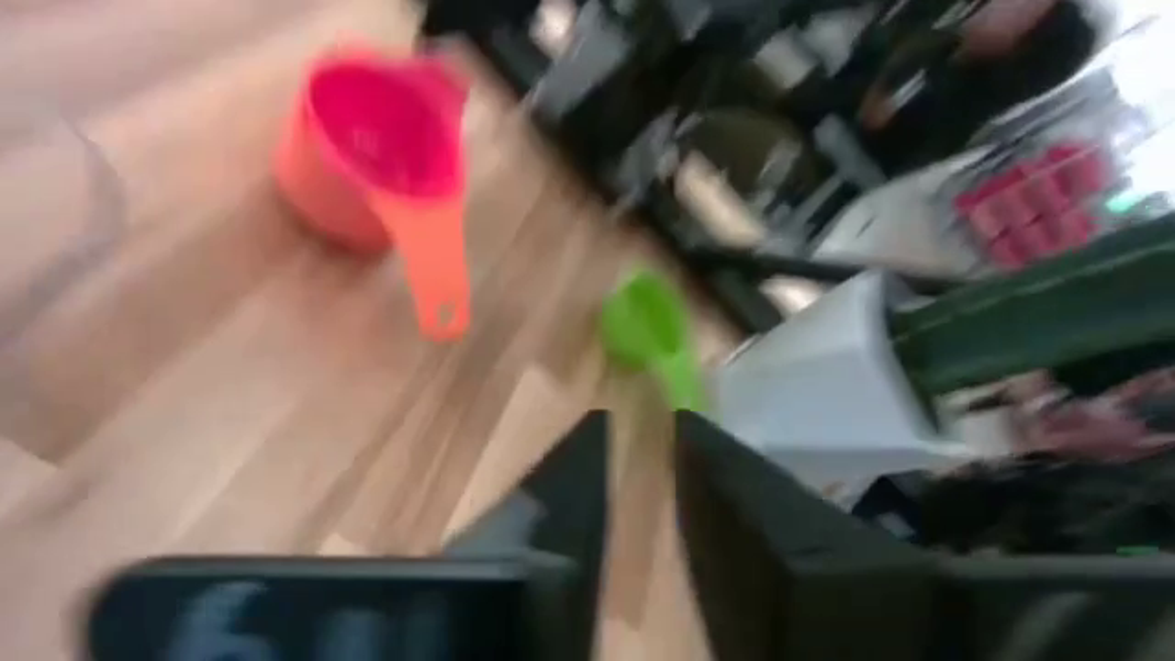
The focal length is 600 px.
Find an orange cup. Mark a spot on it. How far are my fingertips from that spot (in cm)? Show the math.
Where the fingertips would meet: pixel (646, 439), depth ≈ 11.0 cm
Orange cup: pixel (369, 149), depth ≈ 31.5 cm
Forward = object depth - fingertip depth = 31.5 - 11.0 = 20.5 cm
Right of the fingertips ≈ -12.8 cm
Down from the fingertips ≈ -11.8 cm
Total distance = sqrt(forward^2 + right^2 + down^2) = sqrt(20.5^2 + (-12.8)^2 + (-11.8)^2) = 26.9 cm
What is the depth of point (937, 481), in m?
0.714
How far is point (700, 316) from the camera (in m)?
0.524
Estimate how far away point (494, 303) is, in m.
0.360
